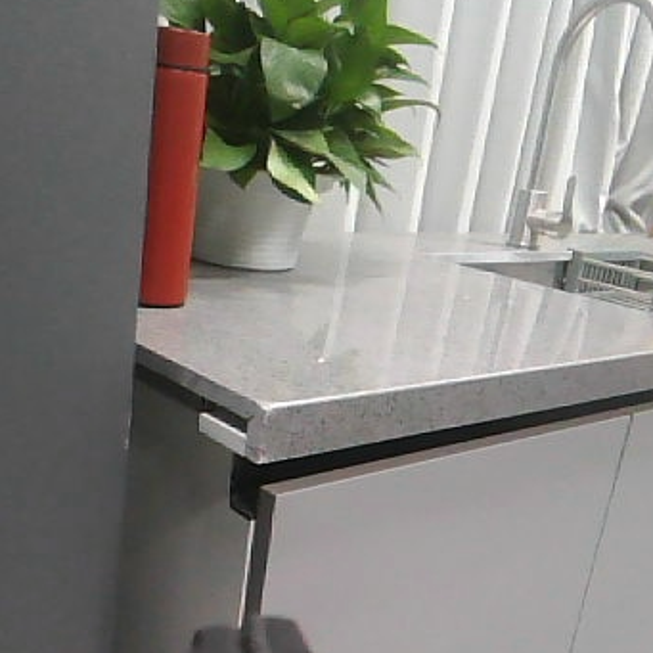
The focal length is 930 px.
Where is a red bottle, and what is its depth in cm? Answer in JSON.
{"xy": [179, 100], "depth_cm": 77.4}
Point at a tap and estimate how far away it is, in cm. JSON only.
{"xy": [533, 221], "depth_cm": 156.2}
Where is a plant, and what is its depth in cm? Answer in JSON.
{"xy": [307, 64], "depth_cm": 92.0}
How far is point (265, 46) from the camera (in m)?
0.908
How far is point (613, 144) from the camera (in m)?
1.904
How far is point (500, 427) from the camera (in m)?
0.833
